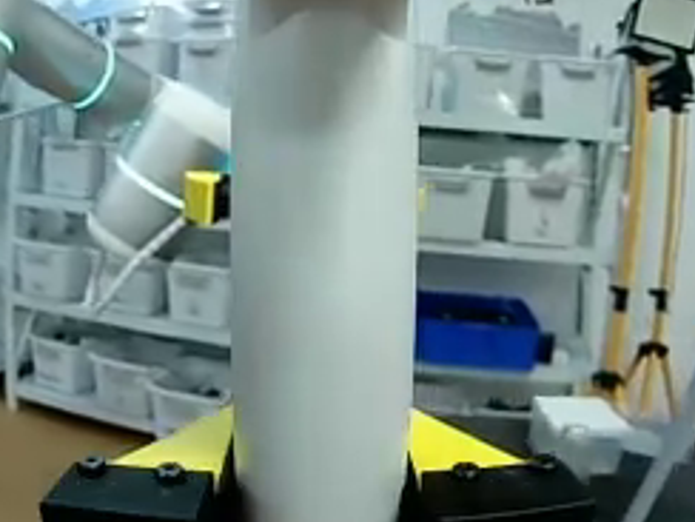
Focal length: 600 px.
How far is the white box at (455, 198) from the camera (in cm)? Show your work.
Physical size ≈ 23.5 cm
Endpoints: (453, 241), (458, 170)
Size in pixels = sqrt((458 - 453)^2 + (241 - 170)^2) = 71 px
Distance from the camera = focal length * physical size / size in pixels = 600 * 23.5 / 71 = 198.6 cm
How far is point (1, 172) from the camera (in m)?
2.573
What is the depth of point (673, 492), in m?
0.571
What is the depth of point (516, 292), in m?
2.454
